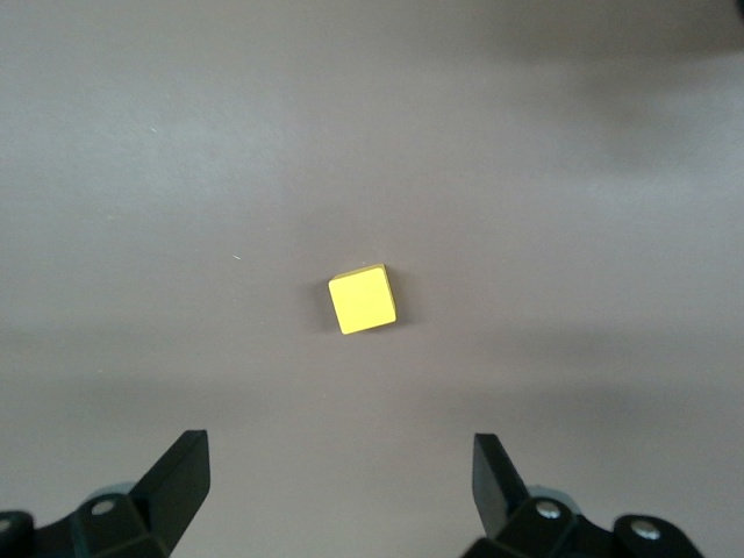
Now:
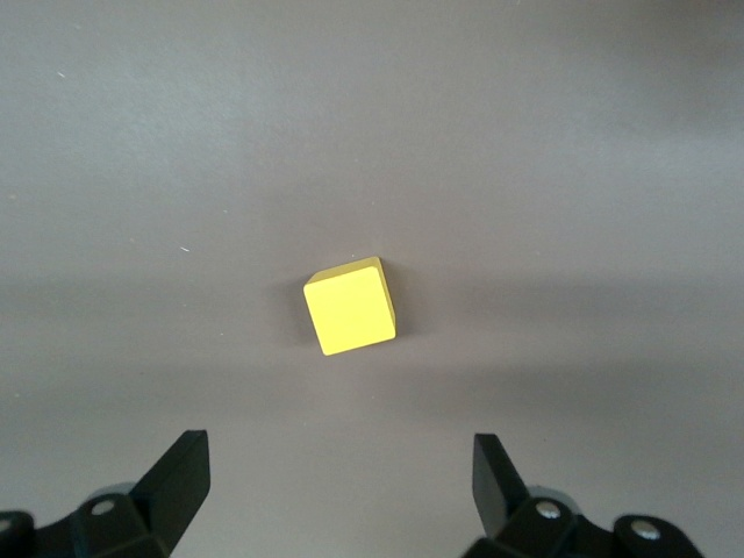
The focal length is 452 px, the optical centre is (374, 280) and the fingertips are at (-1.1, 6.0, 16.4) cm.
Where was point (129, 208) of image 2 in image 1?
[197, 227]
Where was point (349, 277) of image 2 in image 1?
[361, 276]
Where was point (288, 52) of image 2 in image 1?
[319, 114]
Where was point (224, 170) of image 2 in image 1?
[269, 198]
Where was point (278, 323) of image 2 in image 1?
[306, 314]
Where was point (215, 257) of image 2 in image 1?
[260, 263]
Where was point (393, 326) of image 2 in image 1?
[394, 312]
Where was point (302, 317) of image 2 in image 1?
[325, 309]
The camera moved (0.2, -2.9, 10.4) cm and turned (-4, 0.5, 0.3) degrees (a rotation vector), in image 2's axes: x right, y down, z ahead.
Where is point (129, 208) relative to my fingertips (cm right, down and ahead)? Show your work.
In image 1: (197, 227)
Lens distortion: small
Without the rotation = (197, 227) rotated by (4, -0.5, -0.3) degrees = (190, 195)
Disparity in x = 190 − 129 = 61 px
Pixels from centre = 190 − 374 = -184 px
Depth = (focal length × move right − pixels from centre × move ahead) ÷ disparity = (452 × 0.2 − (-184) × 10.4) ÷ 61 = (90.4 − (-1913.6)) ÷ 61 = 2004 ÷ 61 = 32.9 cm
Right of the camera ≈ -18.1 cm
Down from the camera ≈ -5.3 cm
Offset = (right, down, depth) − fingertips = (-18.1, -5.3, 32.9) − (-1.1, 6.0, 16.4) = (-17.0, -11.3, 16.5) cm
Would the fingertips close on that exact spot? no
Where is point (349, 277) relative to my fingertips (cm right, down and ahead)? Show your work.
In image 1: (361, 276)
Lens distortion: small
Without the rotation = (361, 276) rotated by (4, -0.5, -0.3) degrees = (357, 244)
Disparity in y = 244 − 277 = -33 px
Pixels from centre = 244 − 280 = -36 px
Depth = (focal length × move down − pixels from centre × move ahead) ÷ disparity = (452 × (-2.9) − (-36) × 10.4) ÷ (-33) = (-1310.8 − (-374.4)) ÷ (-33) = -936.4 ÷ (-33) = 28.4 cm
Right of the camera = (x − centre x) × depth ÷ focal length = (349 − 374) × 28.4 ÷ 452 = -1.6 cm
Down from the camera = (y − centre y) × depth ÷ focal length = (277 − 280) × 28.4 ÷ 452 = -0.2 cm
Offset = (right, down, depth) − fingertips = (-1.6, -0.2, 28.4) − (-1.1, 6.0, 16.4) = (-0.5, -6.2, 12.0) cm
Would the fingertips close on that exact spot? no
